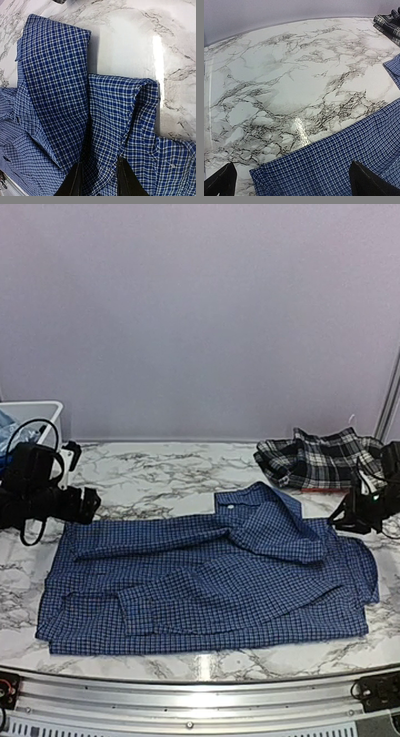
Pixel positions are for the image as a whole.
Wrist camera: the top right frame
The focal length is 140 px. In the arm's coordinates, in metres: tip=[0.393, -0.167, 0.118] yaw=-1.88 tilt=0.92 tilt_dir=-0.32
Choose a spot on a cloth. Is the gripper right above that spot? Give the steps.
Cloth: pixel (363, 143)
Spot straight below the gripper: (292, 170)
Gap right in the picture ≈ 0.112 m
Gap up in the picture ≈ 0.033 m
Picture right, in the arm's axes = (cos(yaw), sin(yaw)) = (cos(-1.88), sin(-1.88)) = (-0.304, -0.953)
Picture up, in the arm's axes = (-sin(yaw), cos(yaw)) = (0.953, -0.304)
Move = gap right × picture right + gap up × picture up = 0.112 × (-0.304, -0.953) + 0.033 × (0.953, -0.304) = (-0.003, -0.117) m
Goal = tip + move = (0.393, -0.167) + (-0.003, -0.117) = (0.390, -0.284) m
Length of the move = √((-0.003)² + (-0.117)²) = 0.117 m
Lined up (within 0.02 m)? 0.117 ≥ 0.02, so no
